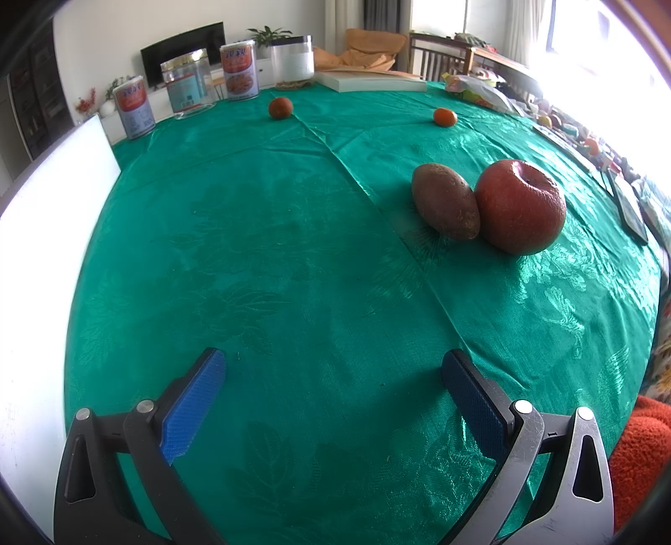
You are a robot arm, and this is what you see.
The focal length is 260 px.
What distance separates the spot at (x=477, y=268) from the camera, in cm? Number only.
14.3
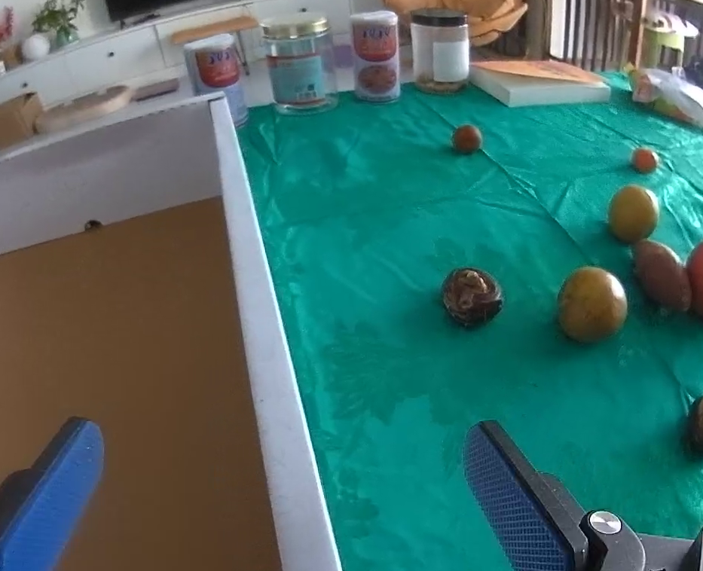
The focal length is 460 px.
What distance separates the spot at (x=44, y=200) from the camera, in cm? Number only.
36.2
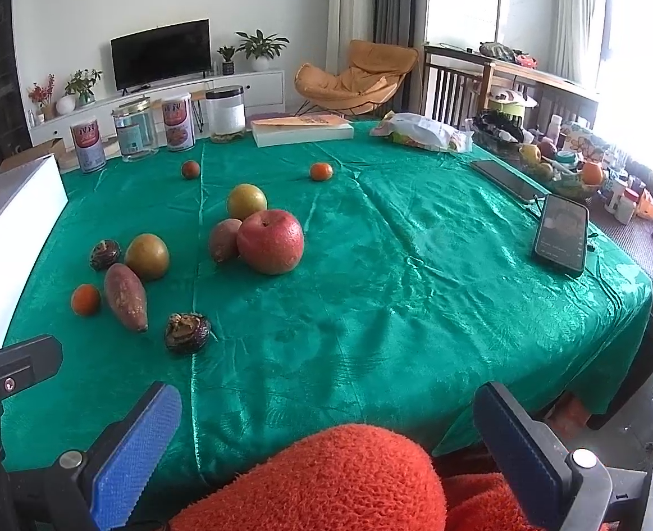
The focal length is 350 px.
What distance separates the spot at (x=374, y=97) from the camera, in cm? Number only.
190.6
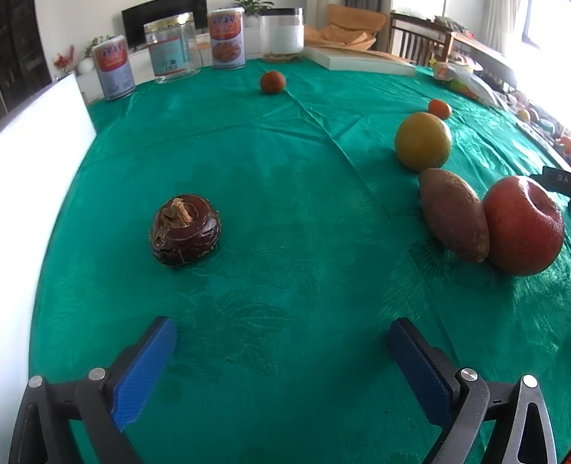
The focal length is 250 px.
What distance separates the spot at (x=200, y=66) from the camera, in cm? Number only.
39.3
